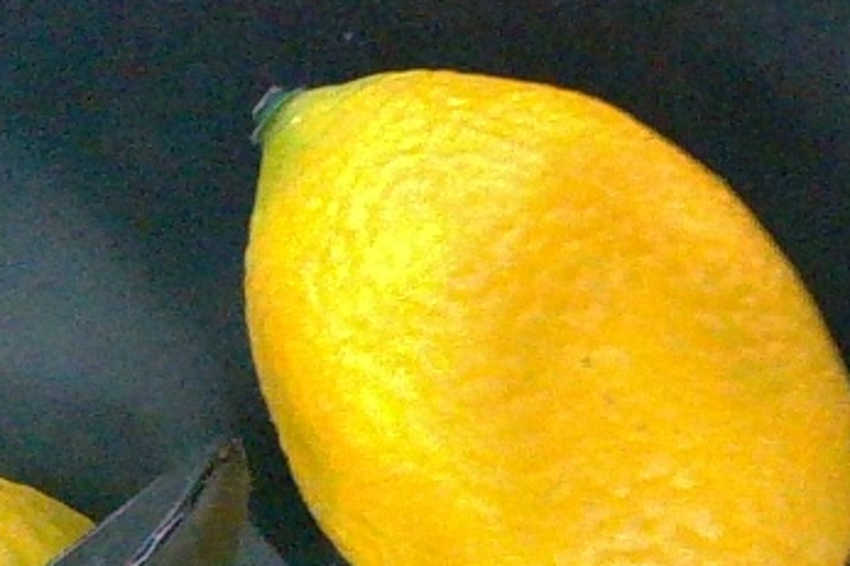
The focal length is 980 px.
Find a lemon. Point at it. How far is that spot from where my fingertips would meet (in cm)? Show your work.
Where the fingertips would meet: at (632, 479), depth ≈ 10.0 cm
Lemon: at (559, 388), depth ≈ 9.3 cm
Ahead = object depth - fingertip depth = 9.3 - 10.0 = -0.7 cm
Right of the fingertips ≈ -0.7 cm
Down from the fingertips ≈ -1.0 cm
Distance = √(ahead² + right² + down²) = √((-0.7)² + (-0.7)² + (-1.0)²) = 1.4 cm
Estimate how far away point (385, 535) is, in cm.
9.8
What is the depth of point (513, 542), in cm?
9.2
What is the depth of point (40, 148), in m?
0.140
